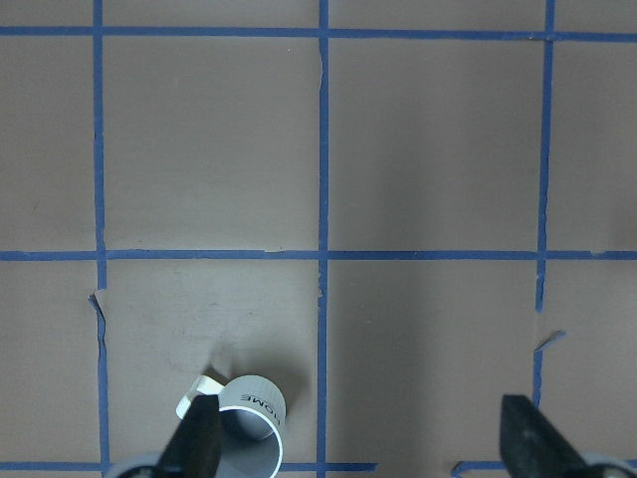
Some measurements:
Depth to the point at (305, 417), please. Use m. Format: JSON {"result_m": 0.515}
camera to the point at (264, 318) distance pls
Use m. Format: JSON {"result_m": 0.508}
How far from the camera would you say the point at (248, 379) is? Use m. Format: JSON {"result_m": 0.502}
Could you estimate how far the point at (321, 151) is from the camera? Use m. Format: JSON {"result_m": 0.498}
I'm wondering how far the point at (318, 253) is from the point at (248, 379). Use m. Format: JSON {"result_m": 0.158}
how far is the point at (609, 281) from the point at (305, 417) in real life
Use m. Format: JSON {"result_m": 0.372}
What depth does the camera see the point at (609, 281) at? Use m. Format: JSON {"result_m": 0.511}
